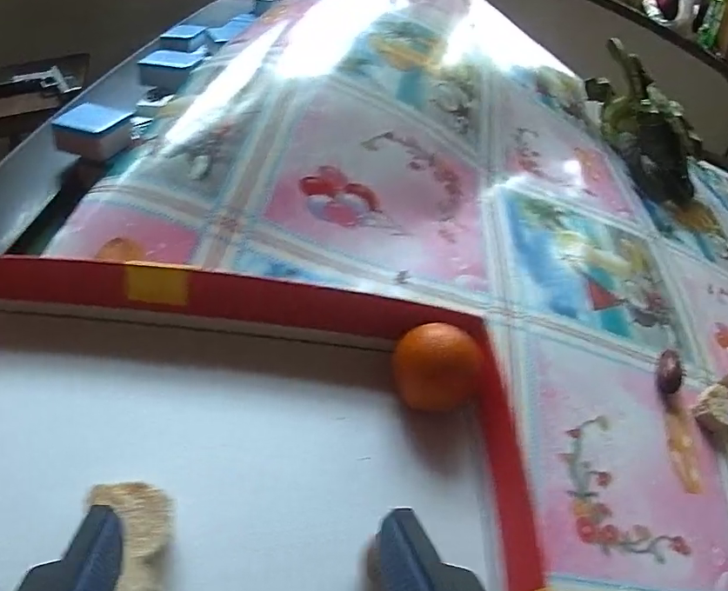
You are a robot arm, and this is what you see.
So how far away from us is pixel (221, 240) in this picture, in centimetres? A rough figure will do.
25 cm

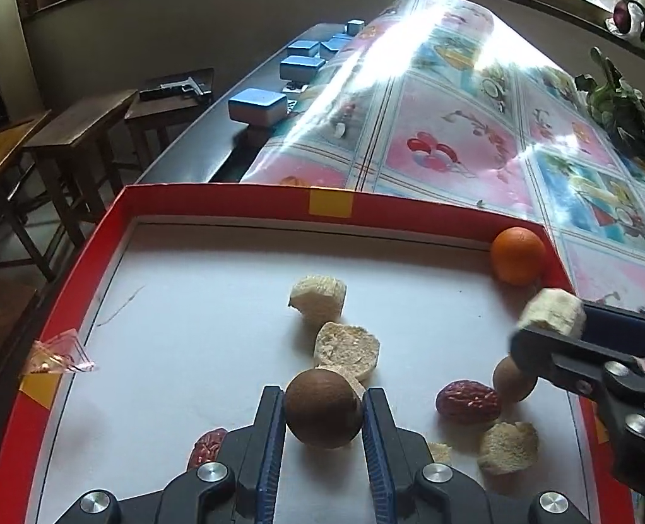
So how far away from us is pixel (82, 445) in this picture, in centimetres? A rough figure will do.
13 cm

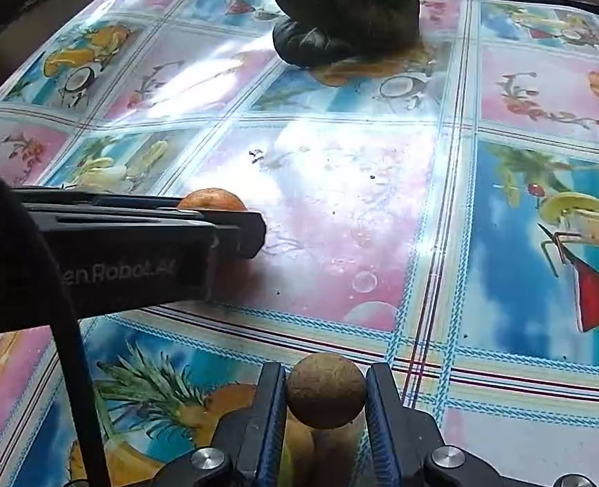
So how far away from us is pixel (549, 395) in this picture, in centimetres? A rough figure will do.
12 cm

